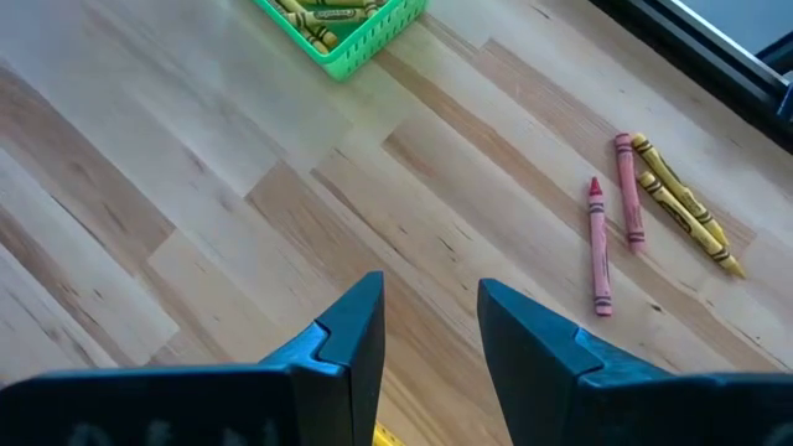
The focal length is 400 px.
Question: In this photo, with respect to the yellow crayon near (659, 192), does the green basket near (362, 39) appear left or right?
Answer: left

Question: Which sideways direction should the gripper take to line up with the red crayon near (596, 193)?
Answer: right

Question: Which way must the reddish crayon near (632, 208) move to reach the green basket near (362, 39), left or right?
Answer: left

